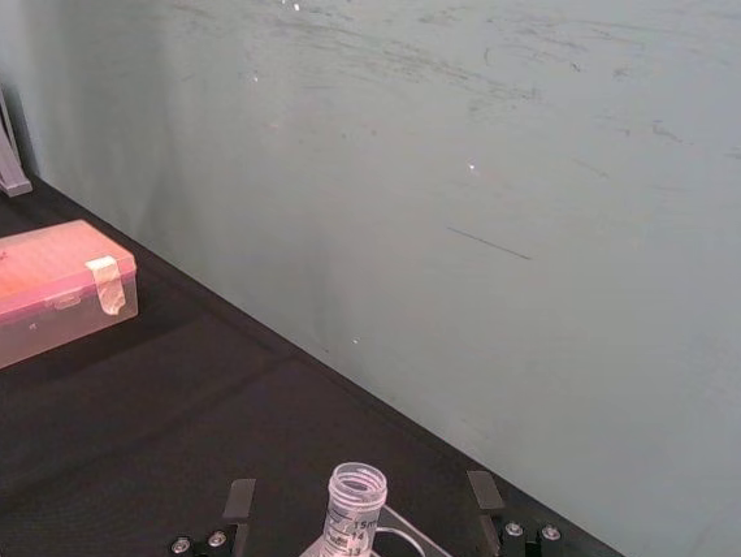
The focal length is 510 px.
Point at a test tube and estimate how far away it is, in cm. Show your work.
Pixel: (350, 527)
Endpoints: (323, 531), (374, 538)
Apparent size = sqrt((374 - 323)^2 + (538 - 531)^2) = 51 px
Real size: about 1.6 cm
Depth = focal length * real size / apparent size = 510 * 1.6 / 51 = 16.0 cm
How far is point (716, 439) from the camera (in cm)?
55.8
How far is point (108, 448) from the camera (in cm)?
31.4
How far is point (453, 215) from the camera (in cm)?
66.3
